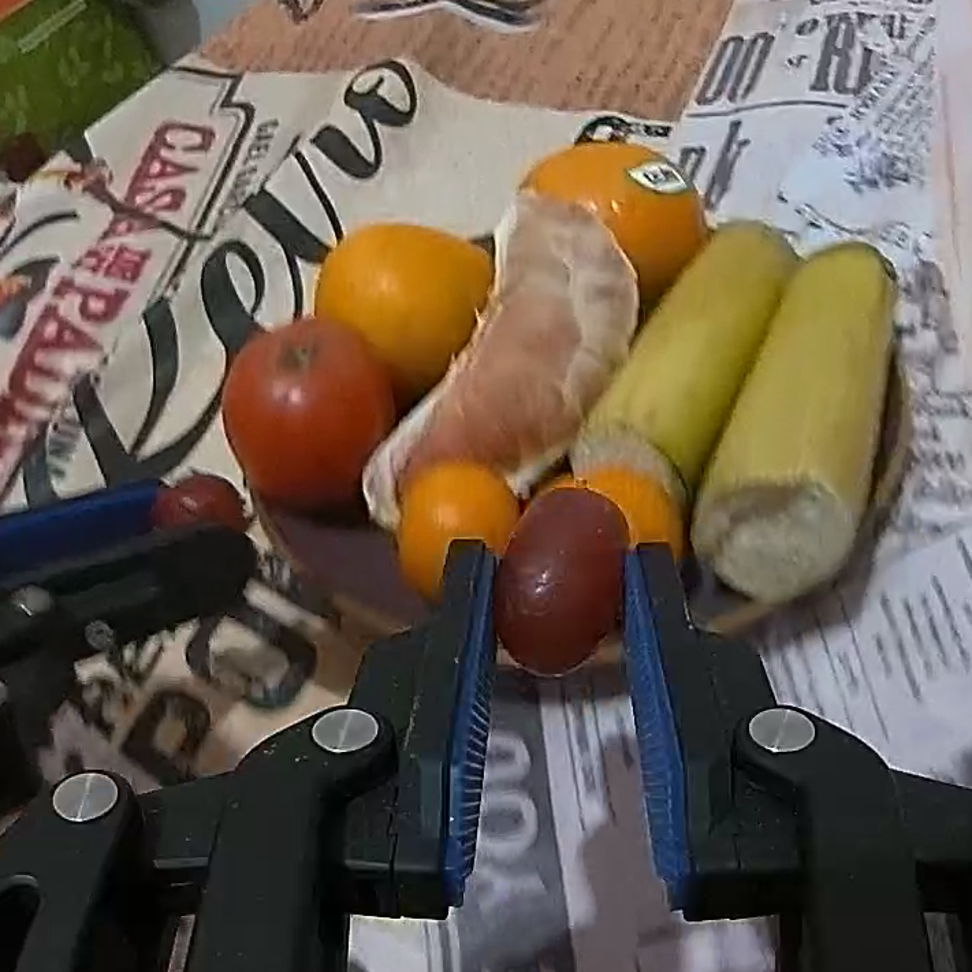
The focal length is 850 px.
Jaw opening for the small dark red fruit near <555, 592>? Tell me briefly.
17mm, roughly.
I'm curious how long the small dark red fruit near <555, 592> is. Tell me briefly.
close to 27mm
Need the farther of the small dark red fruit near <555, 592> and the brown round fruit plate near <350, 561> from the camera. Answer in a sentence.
I think the brown round fruit plate.
